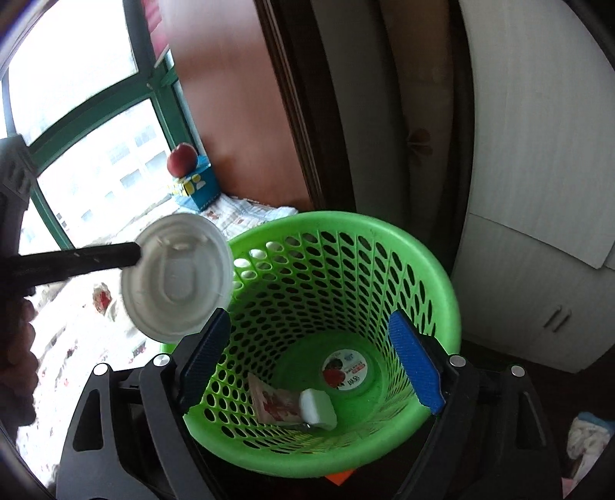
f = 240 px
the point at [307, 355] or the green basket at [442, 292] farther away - the point at [307, 355]
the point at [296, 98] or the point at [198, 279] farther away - the point at [296, 98]
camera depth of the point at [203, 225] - 16.0 centimetres
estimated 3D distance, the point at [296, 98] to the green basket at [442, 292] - 27.3 centimetres
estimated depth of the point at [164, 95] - 64.3 centimetres
